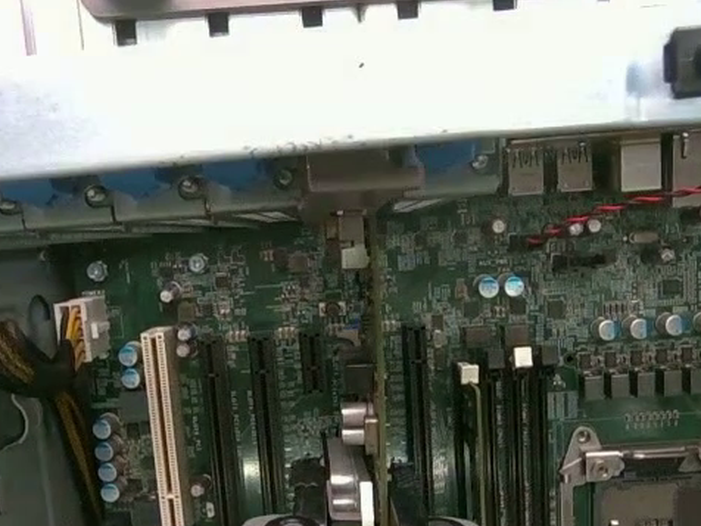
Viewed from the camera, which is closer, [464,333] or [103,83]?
[103,83]

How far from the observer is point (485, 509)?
234 millimetres

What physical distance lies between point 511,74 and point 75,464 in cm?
22.2

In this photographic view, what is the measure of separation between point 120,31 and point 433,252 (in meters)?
0.161

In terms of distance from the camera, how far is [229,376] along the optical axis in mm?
232

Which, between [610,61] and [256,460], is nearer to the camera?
[610,61]

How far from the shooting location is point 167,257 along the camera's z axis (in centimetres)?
23.0

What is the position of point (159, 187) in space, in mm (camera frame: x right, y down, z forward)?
(-39, -15, 116)

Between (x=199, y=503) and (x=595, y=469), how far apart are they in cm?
16.2

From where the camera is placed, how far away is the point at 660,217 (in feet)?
0.768

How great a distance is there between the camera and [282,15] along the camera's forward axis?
246 millimetres

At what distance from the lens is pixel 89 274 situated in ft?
0.750

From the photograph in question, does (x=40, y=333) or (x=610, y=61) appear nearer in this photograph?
(x=610, y=61)

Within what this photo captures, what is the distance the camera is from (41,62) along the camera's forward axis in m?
0.080

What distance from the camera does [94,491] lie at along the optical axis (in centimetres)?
22.9

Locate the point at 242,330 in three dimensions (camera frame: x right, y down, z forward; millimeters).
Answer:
(-44, 28, 232)

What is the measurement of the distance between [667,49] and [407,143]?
0.125 feet

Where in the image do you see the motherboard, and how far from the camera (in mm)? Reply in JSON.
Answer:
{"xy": [555, 321], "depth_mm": 235}
